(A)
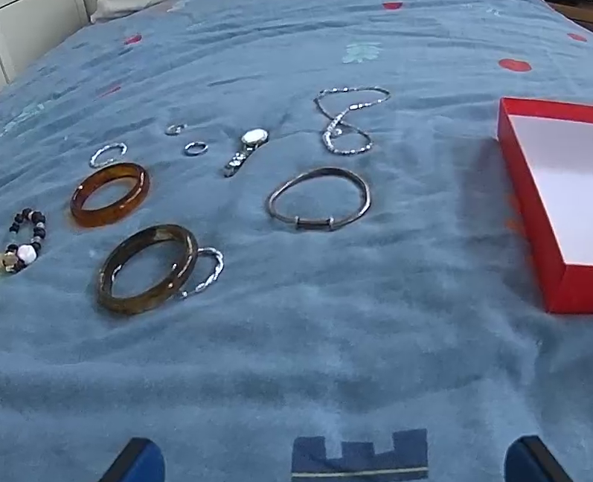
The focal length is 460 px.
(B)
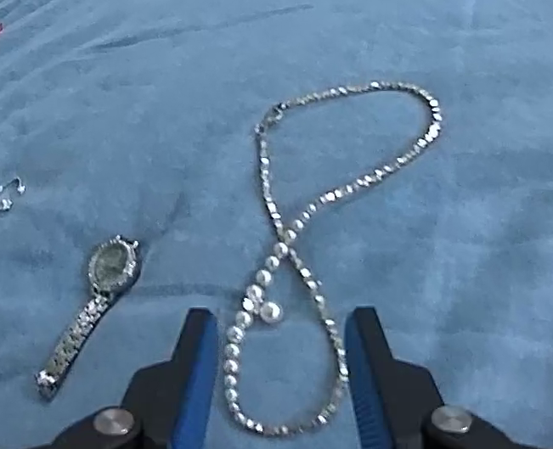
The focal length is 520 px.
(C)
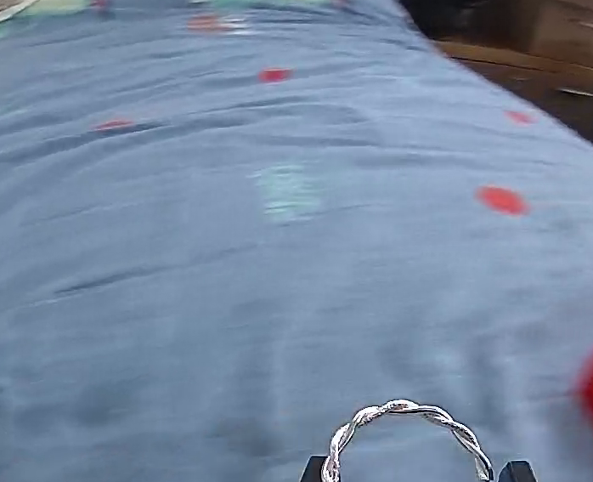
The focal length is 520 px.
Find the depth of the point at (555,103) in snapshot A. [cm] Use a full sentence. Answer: The scene depth at the point at (555,103) in snapshot A is 33.5 centimetres.
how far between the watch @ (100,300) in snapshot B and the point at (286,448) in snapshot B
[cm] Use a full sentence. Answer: The real-world distance between the watch @ (100,300) in snapshot B and the point at (286,448) in snapshot B is approximately 9.8 centimetres.
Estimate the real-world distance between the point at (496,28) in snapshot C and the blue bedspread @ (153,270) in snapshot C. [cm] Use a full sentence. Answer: The actual distance between the point at (496,28) in snapshot C and the blue bedspread @ (153,270) in snapshot C is close to 172.0 centimetres.
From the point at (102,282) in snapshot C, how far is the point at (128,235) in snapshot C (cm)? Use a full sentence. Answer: The straight-line distance between the point at (102,282) in snapshot C and the point at (128,235) in snapshot C is 5.4 centimetres.
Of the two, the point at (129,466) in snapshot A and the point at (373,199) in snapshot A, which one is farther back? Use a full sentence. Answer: When the point at (129,466) in snapshot A and the point at (373,199) in snapshot A are compared by camera distance, the farther is the point at (373,199) in snapshot A.
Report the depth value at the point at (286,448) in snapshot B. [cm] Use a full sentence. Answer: Relative to the camera, the point at (286,448) in snapshot B sits at a depth of 14.7 centimetres.
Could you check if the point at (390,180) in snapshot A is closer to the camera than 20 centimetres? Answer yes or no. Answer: No.
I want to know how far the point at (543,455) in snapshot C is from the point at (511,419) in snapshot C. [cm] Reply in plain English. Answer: Straight-line distance, the point at (543,455) in snapshot C to the point at (511,419) in snapshot C: 2.8 centimetres.
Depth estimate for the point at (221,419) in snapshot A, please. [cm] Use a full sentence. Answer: The range from the camera to the point at (221,419) in snapshot A is 20.5 centimetres.
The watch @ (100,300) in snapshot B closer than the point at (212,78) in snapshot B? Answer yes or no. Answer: Yes.
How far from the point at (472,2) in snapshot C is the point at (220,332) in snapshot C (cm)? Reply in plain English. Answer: Straight-line distance, the point at (220,332) in snapshot C to the point at (472,2) in snapshot C: 155.1 centimetres.
